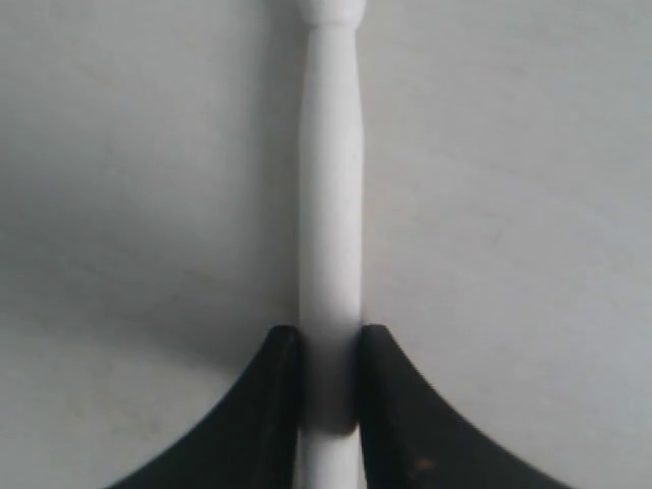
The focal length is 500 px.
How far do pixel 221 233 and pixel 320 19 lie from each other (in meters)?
0.06

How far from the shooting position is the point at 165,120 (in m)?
0.12

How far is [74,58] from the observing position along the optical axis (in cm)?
12.3

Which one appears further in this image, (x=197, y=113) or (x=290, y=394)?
(x=197, y=113)

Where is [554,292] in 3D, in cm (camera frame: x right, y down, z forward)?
(5.5, 1.6, 12.0)

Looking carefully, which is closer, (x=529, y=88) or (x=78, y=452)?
(x=529, y=88)

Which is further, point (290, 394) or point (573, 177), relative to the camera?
point (573, 177)

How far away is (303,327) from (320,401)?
17 mm

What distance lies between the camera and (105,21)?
0.12 meters

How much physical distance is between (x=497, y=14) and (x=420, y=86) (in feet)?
0.07

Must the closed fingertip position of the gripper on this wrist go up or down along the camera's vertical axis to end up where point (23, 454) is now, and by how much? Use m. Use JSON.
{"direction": "down", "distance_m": 0.030}

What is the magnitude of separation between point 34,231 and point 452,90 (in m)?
0.11

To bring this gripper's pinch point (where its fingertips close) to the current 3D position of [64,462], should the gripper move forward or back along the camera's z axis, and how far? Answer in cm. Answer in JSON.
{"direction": "forward", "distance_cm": 1.9}

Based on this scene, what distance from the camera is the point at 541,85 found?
4.48 inches

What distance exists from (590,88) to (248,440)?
0.334 feet

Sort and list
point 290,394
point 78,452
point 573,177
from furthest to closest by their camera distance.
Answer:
point 78,452 > point 573,177 > point 290,394

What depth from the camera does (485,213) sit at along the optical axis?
0.391 feet

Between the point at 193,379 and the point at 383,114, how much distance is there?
3.27 inches

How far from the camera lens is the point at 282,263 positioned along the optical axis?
0.411 ft

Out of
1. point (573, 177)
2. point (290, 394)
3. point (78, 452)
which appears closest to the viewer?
point (290, 394)

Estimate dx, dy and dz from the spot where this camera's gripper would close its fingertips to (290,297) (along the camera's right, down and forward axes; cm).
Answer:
(-1.0, -1.5, 0.6)

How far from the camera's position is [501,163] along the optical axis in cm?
11.7

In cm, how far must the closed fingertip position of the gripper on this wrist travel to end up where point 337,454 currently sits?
1.9

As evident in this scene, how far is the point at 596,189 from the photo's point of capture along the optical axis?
116 mm

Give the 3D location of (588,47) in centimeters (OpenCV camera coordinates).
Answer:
(5.8, -3.9, 11.2)

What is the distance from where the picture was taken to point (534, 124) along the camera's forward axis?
115 mm

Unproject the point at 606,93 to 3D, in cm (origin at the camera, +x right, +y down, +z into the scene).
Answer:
(6.3, -3.0, 11.3)
